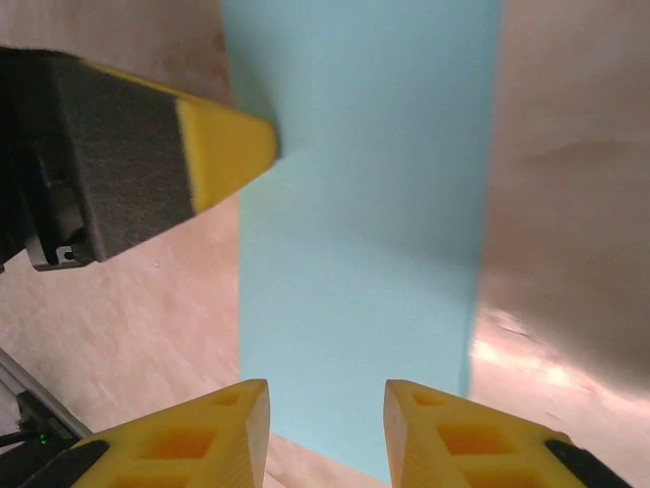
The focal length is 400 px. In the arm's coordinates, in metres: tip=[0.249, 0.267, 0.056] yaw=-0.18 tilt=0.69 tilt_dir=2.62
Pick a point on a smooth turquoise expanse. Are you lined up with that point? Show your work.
Smooth turquoise expanse: at (362, 226)
Spot straight below the gripper: (416, 329)
Offset right in the image ≈ -0.021 m
Offset up in the image ≈ 0.032 m
Image right, in the arm's axes = (cos(yaw), sin(yaw)) = (cos(-0.18), sin(-0.18)) = (0.984, -0.179)
Image up, in the arm's axes = (-sin(yaw), cos(yaw)) = (0.179, 0.984)
Move = offset right × image right + offset up × image up = -0.021 × (0.984, -0.179) + 0.032 × (0.179, 0.984) = (-0.015, 0.035) m
Goal = tip + move = (0.249, 0.267) + (-0.015, 0.035) = (0.234, 0.302) m
Distance to move = √((-0.015)² + 0.035²) = 0.038 m
Lined up (within 0.02 m)? 0.038 ≥ 0.02, so no
